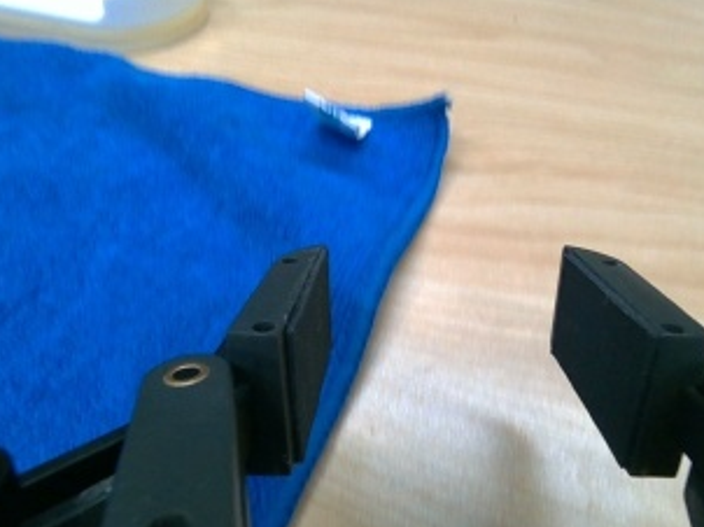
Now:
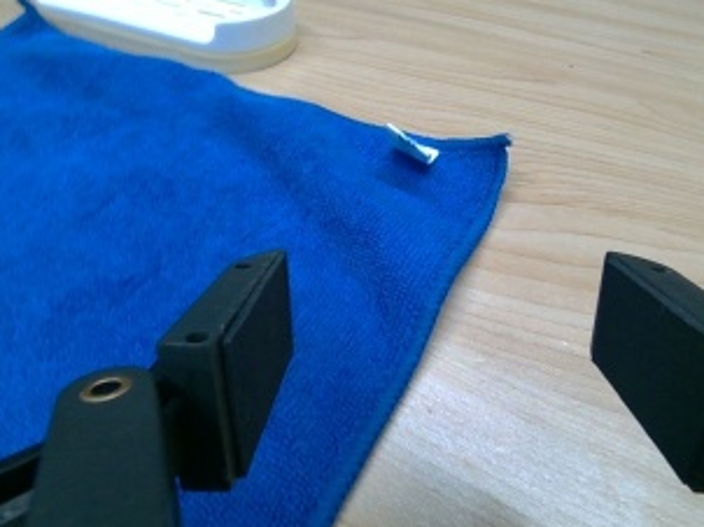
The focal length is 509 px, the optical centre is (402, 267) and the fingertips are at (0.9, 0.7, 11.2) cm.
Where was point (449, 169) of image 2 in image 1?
[384, 142]
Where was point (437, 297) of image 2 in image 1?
[373, 293]
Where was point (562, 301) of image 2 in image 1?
[523, 284]
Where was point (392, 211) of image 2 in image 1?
[317, 195]
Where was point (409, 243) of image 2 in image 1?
[337, 232]
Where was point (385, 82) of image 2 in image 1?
[310, 51]
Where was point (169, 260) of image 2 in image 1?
[51, 279]
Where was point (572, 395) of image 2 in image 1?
[527, 388]
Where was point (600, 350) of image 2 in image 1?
[558, 343]
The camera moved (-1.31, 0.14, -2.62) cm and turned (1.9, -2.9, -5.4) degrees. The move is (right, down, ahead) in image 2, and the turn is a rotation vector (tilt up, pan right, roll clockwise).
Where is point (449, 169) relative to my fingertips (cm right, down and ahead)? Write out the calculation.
In image 1: (384, 142)
Lens distortion: small
Corrected for the turn = (384, 142) rotated by (-1.9, 2.9, 5.4) degrees = (421, 160)
Disparity in x = 421 − 449 = -28 px
Pixels from centre = 421 − 402 = 19 px
Depth = (focal length × move right − pixels from centre × move ahead) / disparity = (509 × (-1.31) − 19 × (-2.62)) / (-28) = (-666.79 − (-49.78)) / (-28) = -617.01 / (-28) = 22.0 cm
Right of the camera = (x − centre x) × depth / focal length = (449 − 402) × 22.0 / 509 = 2.0 cm
Down from the camera = (y − centre y) × depth / focal length = (169 − 267) × 22.0 / 509 = -4.2 cm
From the fingertips = (right, down, depth) − fingertips = (2.0, -4.2, 22.0) − (0.9, 0.7, 11.2) = (1.1, -4.9, 10.8) cm
Between the fingers? no
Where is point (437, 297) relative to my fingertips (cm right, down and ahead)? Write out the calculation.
In image 1: (373, 293)
Lens distortion: small
Corrected for the turn = (373, 293) rotated by (-1.9, 2.9, 5.4) degrees = (396, 308)
Disparity in x = 396 − 437 = -41 px
Pixels from centre = 396 − 402 = -6 px
Depth = (focal length × move right − pixels from centre × move ahead) / disparity = (509 × (-1.31) − (-6) × (-2.62)) / (-41) = (-666.79 − 15.72) / (-41) = -682.51 / (-41) = 16.6 cm
Right of the camera = (x − centre x) × depth / focal length = (437 − 402) × 16.6 / 509 = 1.1 cm
Down from the camera = (y − centre y) × depth / focal length = (297 − 267) × 16.6 / 509 = 1.0 cm
From the fingertips = (right, down, depth) − fingertips = (1.1, 1.0, 16.6) − (0.9, 0.7, 11.2) = (0.2, 0.3, 5.4) cm
Between the fingers? no
